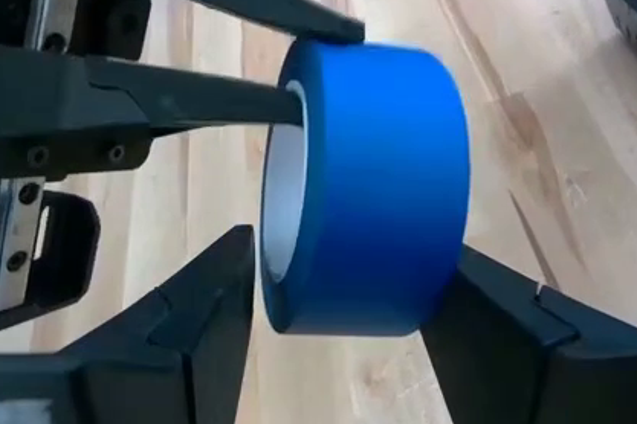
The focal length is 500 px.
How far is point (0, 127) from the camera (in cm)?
10.4
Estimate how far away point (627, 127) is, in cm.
20.5
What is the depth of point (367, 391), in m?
0.202
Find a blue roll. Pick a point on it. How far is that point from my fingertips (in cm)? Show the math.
Where the fingertips would meet: at (342, 251), depth ≈ 10.9 cm
Blue roll: at (365, 183), depth ≈ 7.7 cm
Ahead = object depth - fingertip depth = 7.7 - 10.9 = -3.2 cm
Right of the fingertips ≈ 0.0 cm
Down from the fingertips ≈ -1.6 cm
Total distance = √(ahead² + right² + down²) = √((-3.2)² + 0.0² + (-1.6)²) = 3.6 cm
